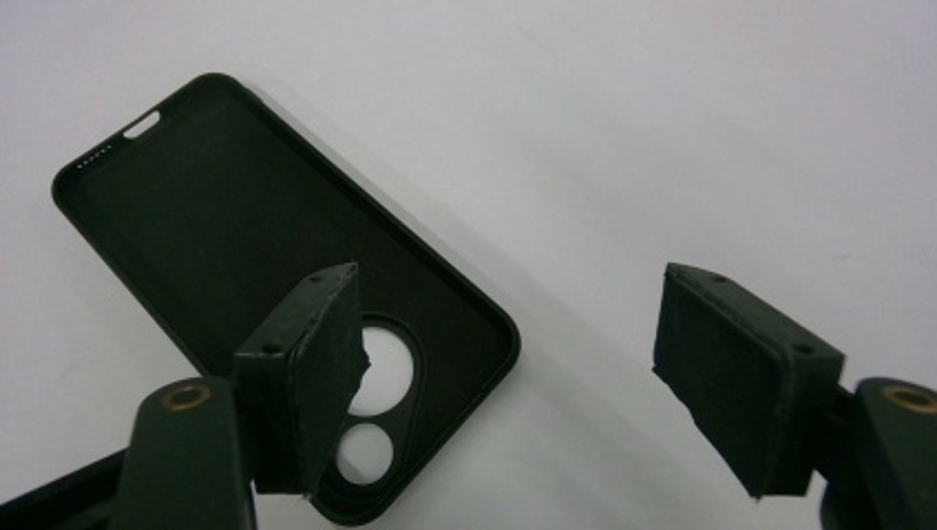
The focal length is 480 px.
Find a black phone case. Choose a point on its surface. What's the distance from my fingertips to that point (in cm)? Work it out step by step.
Where the fingertips would meet: pixel (505, 292), depth: about 11.2 cm
Black phone case: pixel (215, 210), depth: about 17.6 cm
Ahead = object depth - fingertip depth = 17.6 - 11.2 = 6.4 cm
Right of the fingertips: about -10.2 cm
Down from the fingertips: about -2.6 cm
Distance = sqrt(ahead^2 + right^2 + down^2) = sqrt(6.4^2 + (-10.2)^2 + (-2.6)^2) = 12.3 cm
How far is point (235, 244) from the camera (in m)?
0.171
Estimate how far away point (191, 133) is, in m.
0.188
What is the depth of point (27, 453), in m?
0.147
